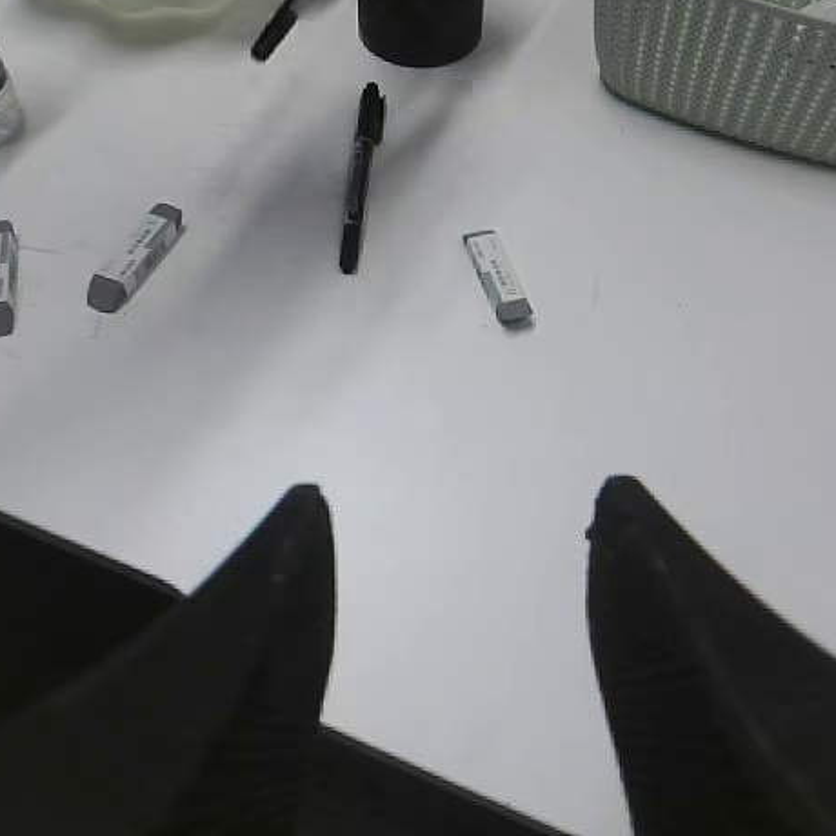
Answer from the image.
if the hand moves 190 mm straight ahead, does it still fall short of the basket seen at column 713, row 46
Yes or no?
yes
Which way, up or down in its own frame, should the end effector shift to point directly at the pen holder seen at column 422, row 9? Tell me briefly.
It's up.
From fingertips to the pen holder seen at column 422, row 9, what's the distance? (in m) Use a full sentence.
The gap between the jaw tips and the pen holder seen at column 422, row 9 is about 0.426 m.
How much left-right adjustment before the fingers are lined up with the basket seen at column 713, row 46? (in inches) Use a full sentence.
Laterally, the basket seen at column 713, row 46 lies away from the gripper tips by 5.1 in to the right.
